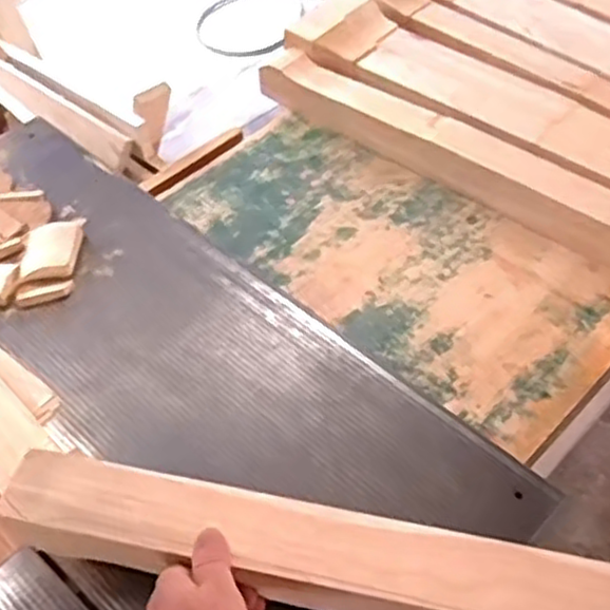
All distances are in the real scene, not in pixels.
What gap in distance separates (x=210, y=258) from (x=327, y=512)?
35.9cm

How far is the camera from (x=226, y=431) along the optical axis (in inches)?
26.91

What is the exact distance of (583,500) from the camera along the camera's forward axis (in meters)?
1.602

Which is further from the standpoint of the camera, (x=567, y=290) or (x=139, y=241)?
(x=567, y=290)

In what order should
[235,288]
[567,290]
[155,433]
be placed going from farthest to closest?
[567,290]
[235,288]
[155,433]

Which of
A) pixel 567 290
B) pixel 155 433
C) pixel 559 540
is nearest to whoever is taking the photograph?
pixel 155 433

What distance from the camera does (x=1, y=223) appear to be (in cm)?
85.7

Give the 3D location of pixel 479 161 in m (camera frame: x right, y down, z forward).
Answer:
(0.234, -0.187, 1.013)

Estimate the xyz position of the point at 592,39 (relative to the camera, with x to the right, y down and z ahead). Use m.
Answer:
(0.451, -0.411, 1.197)

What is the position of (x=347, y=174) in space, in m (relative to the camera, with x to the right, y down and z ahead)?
(0.064, -0.185, 1.106)

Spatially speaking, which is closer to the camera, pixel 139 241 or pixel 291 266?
pixel 139 241

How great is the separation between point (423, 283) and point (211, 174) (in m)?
0.352

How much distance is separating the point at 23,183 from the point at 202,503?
1.666 ft

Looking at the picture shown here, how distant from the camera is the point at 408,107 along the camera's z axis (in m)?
1.100

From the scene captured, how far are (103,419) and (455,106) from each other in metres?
0.688

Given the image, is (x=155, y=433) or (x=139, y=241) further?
(x=139, y=241)

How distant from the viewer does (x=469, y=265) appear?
97.5 cm

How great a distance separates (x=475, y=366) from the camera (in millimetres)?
867

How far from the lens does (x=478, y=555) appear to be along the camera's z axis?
0.525 metres

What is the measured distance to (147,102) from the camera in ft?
3.573

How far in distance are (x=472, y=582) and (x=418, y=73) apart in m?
0.836

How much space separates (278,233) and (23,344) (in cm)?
37.8

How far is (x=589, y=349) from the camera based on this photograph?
874mm
